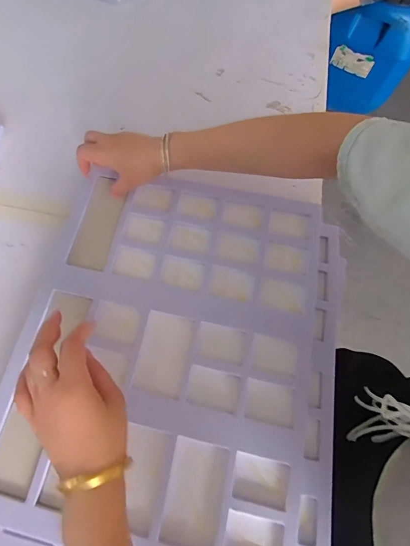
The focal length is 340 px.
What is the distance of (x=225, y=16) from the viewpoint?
0.63 metres

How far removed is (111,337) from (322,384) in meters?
0.26

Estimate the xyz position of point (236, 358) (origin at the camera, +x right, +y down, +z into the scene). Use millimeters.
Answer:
(37, 96, 434)

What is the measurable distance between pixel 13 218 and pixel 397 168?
51.2 cm

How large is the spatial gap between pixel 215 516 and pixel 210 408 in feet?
0.31

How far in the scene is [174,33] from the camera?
0.63m

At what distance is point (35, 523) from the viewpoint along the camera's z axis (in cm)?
39.3

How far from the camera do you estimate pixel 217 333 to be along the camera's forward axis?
44.1 cm

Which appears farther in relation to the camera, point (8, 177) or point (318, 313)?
point (8, 177)

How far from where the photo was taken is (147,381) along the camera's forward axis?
1.409ft

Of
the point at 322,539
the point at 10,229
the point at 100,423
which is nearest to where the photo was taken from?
the point at 100,423

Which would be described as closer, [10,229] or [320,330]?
[320,330]

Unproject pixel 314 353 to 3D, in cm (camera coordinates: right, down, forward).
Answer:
(13.3, 9.2, 44.7)

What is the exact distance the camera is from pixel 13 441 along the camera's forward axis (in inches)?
16.45

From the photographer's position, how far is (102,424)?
0.32m

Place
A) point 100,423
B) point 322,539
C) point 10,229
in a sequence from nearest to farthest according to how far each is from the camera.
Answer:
point 100,423, point 322,539, point 10,229

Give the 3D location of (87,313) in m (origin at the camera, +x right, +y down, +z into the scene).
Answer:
(-0.150, 0.047, 0.445)

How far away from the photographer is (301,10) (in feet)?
2.04

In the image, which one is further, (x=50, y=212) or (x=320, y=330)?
(x=50, y=212)

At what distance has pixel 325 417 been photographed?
43.5 cm

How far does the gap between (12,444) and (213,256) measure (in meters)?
0.31

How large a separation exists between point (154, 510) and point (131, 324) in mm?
187

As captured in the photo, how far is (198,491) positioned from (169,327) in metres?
0.17
